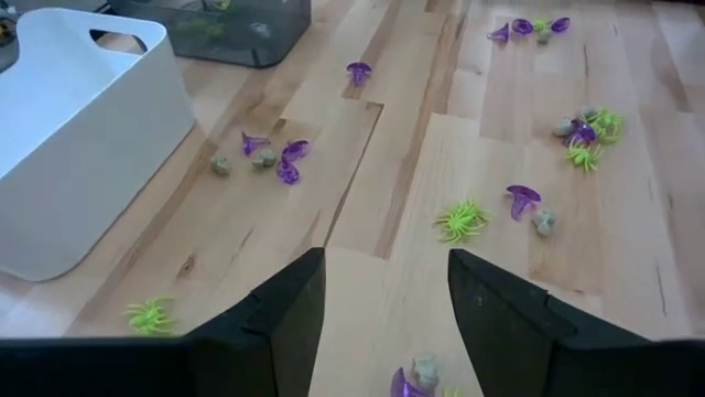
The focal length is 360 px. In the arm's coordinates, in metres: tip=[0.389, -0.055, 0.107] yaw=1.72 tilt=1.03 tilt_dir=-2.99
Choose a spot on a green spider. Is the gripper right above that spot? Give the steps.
Green spider: at (464, 218)
Going straight down, the gripper lands at: (373, 365)
Error right in the picture ≈ 0.066 m
Error up in the picture ≈ 0.093 m
Picture right, in the arm's axes = (cos(yaw), sin(yaw)) = (cos(1.72), sin(1.72)) = (-0.149, 0.989)
Picture up, in the arm's axes = (-sin(yaw), cos(yaw)) = (-0.989, -0.149)
Move = error right × picture right + error up × picture up = 0.066 × (-0.149, 0.989) + 0.093 × (-0.989, -0.149) = (-0.102, 0.051) m
New position = tip + move = (0.389, -0.055) + (-0.102, 0.051) = (0.287, -0.004) m
Distance to move = √((-0.102)² + 0.051²) = 0.114 m
Lined up (within 0.02 m)? 0.114 ≥ 0.02, so no
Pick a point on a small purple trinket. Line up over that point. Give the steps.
Small purple trinket: at (524, 194)
Going straight down, the gripper lands at: (373, 365)
Error right in the picture ≈ 0.114 m
Error up in the picture ≈ 0.115 m
Picture right, in the arm's axes = (cos(yaw), sin(yaw)) = (cos(1.72), sin(1.72)) = (-0.149, 0.989)
Picture up, in the arm's axes = (-sin(yaw), cos(yaw)) = (-0.989, -0.149)
Move = error right × picture right + error up × picture up = 0.114 × (-0.149, 0.989) + 0.115 × (-0.989, -0.149) = (-0.131, 0.096) m
New position = tip + move = (0.389, -0.055) + (-0.131, 0.096) = (0.258, 0.041) m
Distance to move = √((-0.131)² + 0.096²) = 0.162 m
Lined up before moving (within 0.02 m)? 0.162 ≥ 0.02, so no
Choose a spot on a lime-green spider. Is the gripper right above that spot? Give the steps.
Lime-green spider: at (584, 156)
Going straight down, the gripper lands at: (373, 365)
Error right in the picture ≈ 0.170 m
Error up in the picture ≈ 0.151 m
Picture right, in the arm's axes = (cos(yaw), sin(yaw)) = (cos(1.72), sin(1.72)) = (-0.149, 0.989)
Picture up, in the arm's axes = (-sin(yaw), cos(yaw)) = (-0.989, -0.149)
Move = error right × picture right + error up × picture up = 0.170 × (-0.149, 0.989) + 0.151 × (-0.989, -0.149) = (-0.175, 0.146) m
New position = tip + move = (0.389, -0.055) + (-0.175, 0.146) = (0.214, 0.091) m
Distance to move = √((-0.175)² + 0.146²) = 0.228 m
Lined up (within 0.02 m)? 0.228 ≥ 0.02, so no
